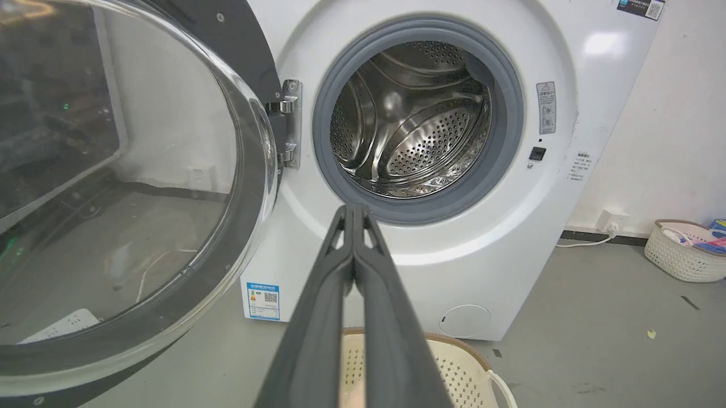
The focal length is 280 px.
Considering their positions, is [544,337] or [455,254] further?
[544,337]

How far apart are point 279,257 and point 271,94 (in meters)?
0.311

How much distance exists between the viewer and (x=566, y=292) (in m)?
0.858

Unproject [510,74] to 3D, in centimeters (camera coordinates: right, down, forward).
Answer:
(22.0, -18.1, 39.5)

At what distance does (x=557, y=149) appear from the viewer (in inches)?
17.36

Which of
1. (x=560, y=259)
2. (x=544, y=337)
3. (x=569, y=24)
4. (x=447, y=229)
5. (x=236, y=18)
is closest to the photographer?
(x=236, y=18)

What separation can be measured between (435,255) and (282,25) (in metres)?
0.460

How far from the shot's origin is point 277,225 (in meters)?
0.501

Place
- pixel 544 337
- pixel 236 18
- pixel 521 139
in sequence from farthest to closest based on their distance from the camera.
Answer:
pixel 544 337, pixel 521 139, pixel 236 18

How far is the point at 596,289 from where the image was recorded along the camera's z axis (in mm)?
876

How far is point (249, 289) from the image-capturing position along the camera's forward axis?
580 mm

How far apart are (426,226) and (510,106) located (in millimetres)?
244

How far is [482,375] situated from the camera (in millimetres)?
454

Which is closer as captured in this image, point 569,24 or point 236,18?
point 236,18

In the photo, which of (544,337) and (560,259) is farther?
(560,259)

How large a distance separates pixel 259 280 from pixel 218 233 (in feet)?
0.856

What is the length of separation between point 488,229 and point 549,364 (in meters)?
0.416

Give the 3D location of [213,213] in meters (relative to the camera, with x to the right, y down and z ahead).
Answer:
(-0.175, 0.019, 0.332)

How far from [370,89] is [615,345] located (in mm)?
948

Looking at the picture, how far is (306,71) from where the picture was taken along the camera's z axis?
407 millimetres

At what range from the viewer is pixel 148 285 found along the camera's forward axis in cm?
29.7

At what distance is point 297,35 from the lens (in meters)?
0.381

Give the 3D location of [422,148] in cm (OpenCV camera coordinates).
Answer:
(18.2, -14.2, 79.3)
